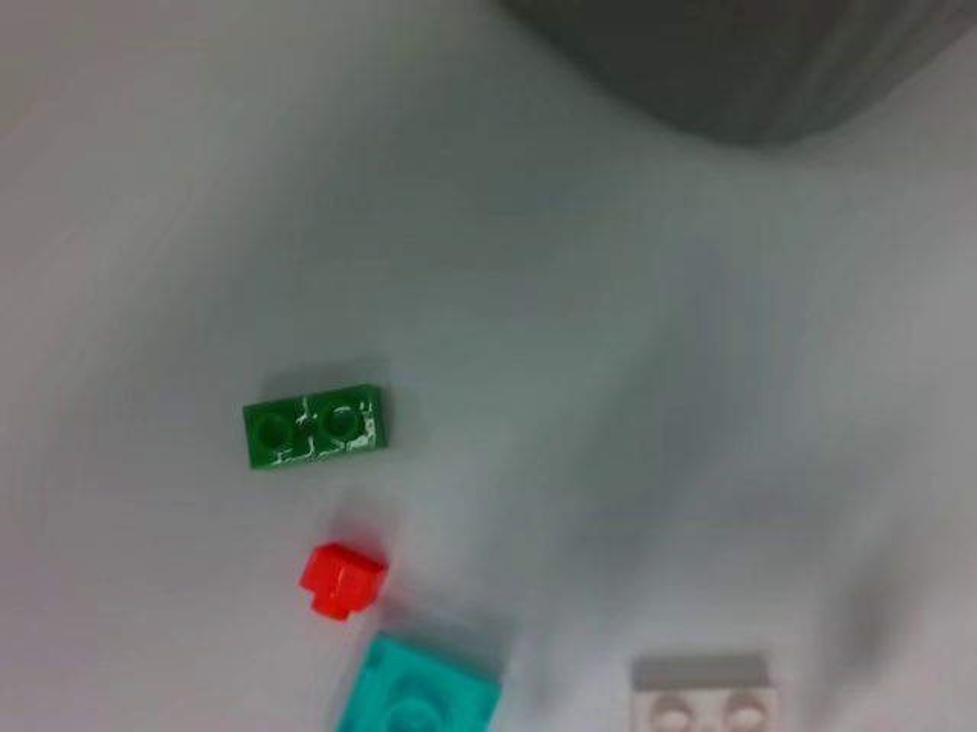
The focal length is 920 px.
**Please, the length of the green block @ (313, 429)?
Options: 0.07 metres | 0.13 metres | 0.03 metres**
0.03 metres

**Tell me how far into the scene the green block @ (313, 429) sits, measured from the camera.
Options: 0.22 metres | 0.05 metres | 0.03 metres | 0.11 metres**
0.22 metres

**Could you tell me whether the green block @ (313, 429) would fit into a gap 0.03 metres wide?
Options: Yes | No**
Yes

